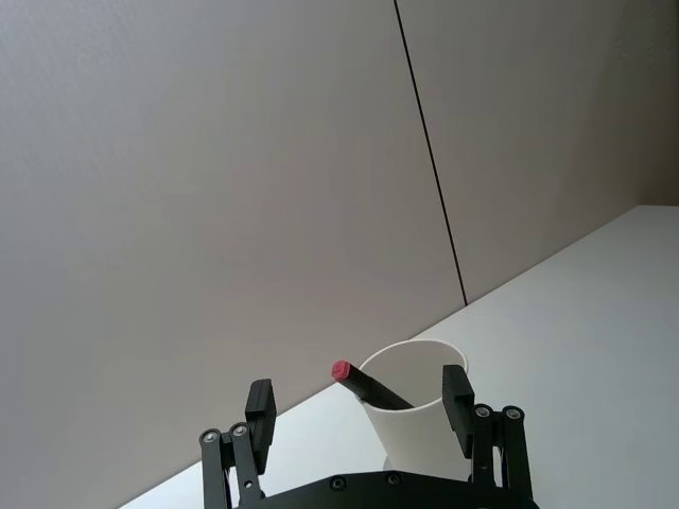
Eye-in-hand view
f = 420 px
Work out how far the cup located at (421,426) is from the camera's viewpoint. It's 28.0 cm away.
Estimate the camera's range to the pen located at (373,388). The pen located at (373,388) sits about 29.7 cm away.
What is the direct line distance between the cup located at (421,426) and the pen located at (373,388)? About 4.1 cm.
